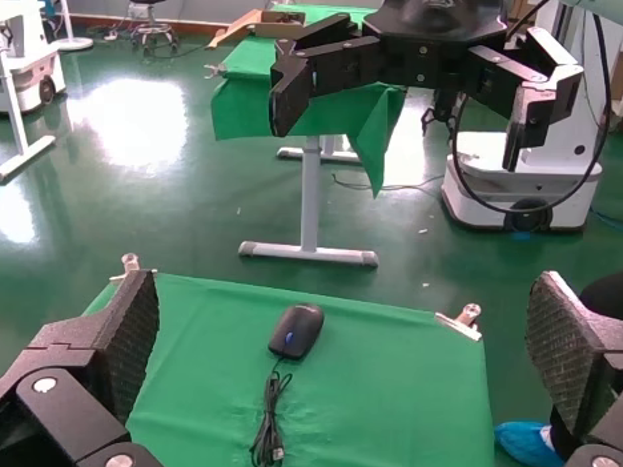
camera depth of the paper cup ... no paper cup visible
